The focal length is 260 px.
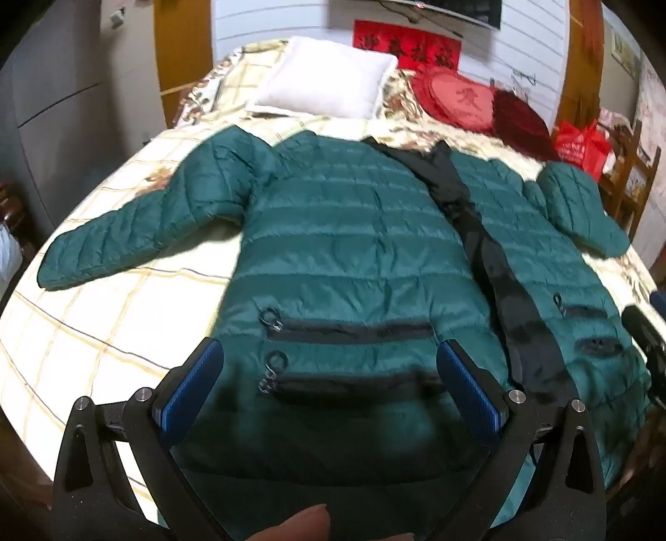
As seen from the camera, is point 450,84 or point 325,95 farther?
point 450,84

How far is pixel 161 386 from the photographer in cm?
6.8

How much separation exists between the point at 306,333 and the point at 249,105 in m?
0.73

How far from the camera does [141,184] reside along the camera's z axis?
0.36 metres

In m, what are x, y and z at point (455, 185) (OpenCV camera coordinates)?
(0.169, -0.118, 0.300)

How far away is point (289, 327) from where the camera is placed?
0.15 metres

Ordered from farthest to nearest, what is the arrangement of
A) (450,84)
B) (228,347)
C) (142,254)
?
(450,84) → (142,254) → (228,347)

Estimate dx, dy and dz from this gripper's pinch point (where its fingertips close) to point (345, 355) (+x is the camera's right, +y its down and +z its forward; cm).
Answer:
(1.0, 1.3, 1.3)

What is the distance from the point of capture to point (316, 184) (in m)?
0.26

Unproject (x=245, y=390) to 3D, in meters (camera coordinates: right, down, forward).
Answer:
(-0.047, 0.065, 0.127)

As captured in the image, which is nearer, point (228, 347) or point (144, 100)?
point (228, 347)

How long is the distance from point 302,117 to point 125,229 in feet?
1.74

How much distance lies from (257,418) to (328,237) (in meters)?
0.15

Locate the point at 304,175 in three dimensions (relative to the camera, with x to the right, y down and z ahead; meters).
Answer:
(-0.029, -0.111, 0.275)

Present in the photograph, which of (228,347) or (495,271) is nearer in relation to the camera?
(228,347)

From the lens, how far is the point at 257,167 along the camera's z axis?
0.824 feet

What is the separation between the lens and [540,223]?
0.27 meters

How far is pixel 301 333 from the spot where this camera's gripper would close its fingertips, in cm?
2.8

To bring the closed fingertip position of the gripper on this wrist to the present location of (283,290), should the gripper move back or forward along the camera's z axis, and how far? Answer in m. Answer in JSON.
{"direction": "forward", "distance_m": 0.042}

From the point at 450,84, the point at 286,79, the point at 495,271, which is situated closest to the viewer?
the point at 495,271

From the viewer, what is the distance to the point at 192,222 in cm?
21.8

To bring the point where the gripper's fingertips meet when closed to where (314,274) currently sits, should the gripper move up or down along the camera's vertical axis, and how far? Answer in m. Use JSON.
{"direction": "up", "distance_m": 0.034}

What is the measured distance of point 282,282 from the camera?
0.18 metres

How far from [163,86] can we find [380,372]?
141.5 cm

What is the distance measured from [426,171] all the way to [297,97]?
50.7 centimetres

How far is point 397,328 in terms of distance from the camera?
15.6cm

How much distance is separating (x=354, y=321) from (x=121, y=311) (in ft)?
0.71
